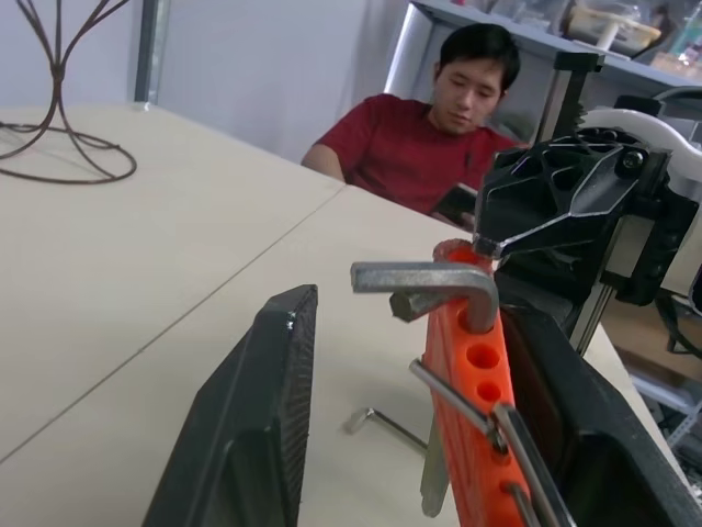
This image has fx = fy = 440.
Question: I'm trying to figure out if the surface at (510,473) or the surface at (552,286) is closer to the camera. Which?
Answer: The surface at (510,473).

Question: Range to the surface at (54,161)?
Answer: 43.3 centimeters.

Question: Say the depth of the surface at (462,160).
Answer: 101.5 centimeters.

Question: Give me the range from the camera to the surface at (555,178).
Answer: 10.5 centimeters.

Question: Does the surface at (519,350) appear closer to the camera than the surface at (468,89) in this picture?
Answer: Yes.

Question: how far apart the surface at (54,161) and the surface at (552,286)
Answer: 48.2 centimeters.

